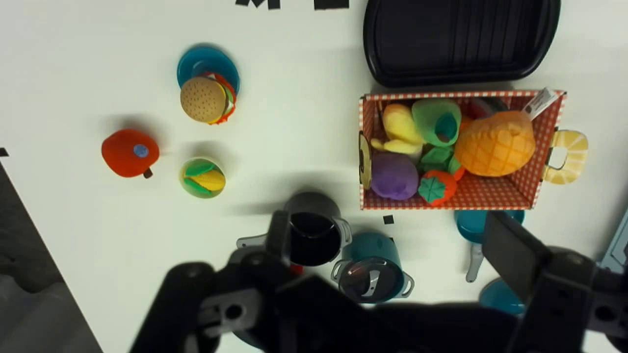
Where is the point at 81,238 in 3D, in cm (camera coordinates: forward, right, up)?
(74.9, -48.6, -12.7)

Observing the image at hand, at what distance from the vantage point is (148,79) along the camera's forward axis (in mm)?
585

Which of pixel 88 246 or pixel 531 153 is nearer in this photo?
pixel 531 153

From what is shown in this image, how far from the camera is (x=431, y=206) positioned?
548 millimetres

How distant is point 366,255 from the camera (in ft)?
2.051

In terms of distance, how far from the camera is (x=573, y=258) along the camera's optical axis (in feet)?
0.377

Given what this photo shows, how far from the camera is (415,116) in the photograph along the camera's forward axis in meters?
0.501

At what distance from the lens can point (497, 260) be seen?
147 millimetres

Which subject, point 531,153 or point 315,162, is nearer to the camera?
point 531,153

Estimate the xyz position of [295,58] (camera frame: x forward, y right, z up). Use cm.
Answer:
(55.4, -3.1, 18.3)

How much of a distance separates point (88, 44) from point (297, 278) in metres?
0.630

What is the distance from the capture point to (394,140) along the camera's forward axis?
0.521m

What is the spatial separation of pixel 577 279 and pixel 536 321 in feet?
0.109

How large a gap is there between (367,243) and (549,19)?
17.14 inches

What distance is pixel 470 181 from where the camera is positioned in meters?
0.586

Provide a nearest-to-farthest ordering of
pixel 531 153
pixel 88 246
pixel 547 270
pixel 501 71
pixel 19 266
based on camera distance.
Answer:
pixel 547 270, pixel 531 153, pixel 501 71, pixel 88 246, pixel 19 266

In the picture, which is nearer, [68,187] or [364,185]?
[364,185]

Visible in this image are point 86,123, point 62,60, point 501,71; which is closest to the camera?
point 501,71

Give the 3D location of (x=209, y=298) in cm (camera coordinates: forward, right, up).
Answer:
(10.2, -3.0, -3.5)

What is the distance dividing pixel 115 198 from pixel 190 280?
0.691 m

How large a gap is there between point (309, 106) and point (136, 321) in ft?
2.217

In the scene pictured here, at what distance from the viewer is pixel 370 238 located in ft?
2.201

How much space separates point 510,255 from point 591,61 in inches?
21.59
